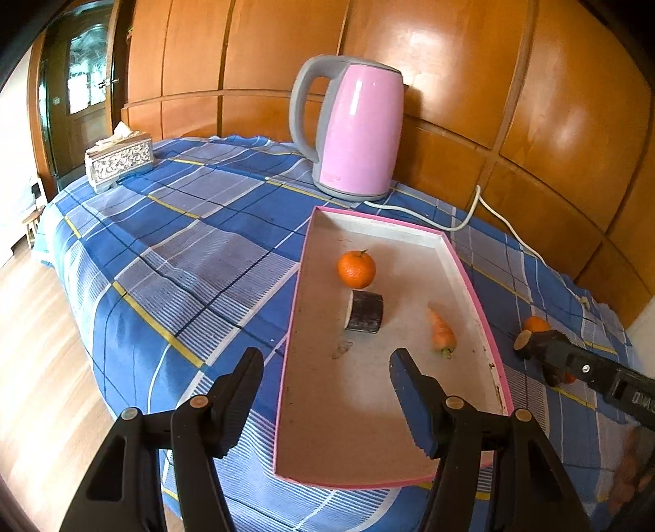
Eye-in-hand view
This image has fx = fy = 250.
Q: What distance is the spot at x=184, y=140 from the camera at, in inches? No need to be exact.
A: 25
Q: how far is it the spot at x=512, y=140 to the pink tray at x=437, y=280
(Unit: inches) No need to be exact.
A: 16
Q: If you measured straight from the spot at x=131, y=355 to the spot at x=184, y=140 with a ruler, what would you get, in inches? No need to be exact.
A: 30
